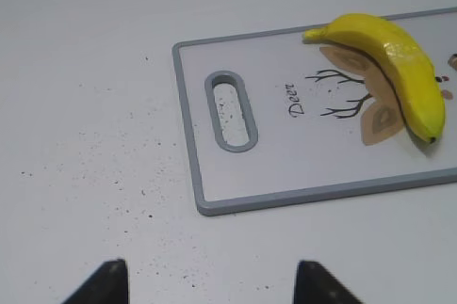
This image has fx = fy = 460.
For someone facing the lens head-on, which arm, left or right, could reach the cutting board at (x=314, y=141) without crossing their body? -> left
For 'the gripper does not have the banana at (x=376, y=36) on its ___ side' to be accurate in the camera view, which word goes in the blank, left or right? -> left
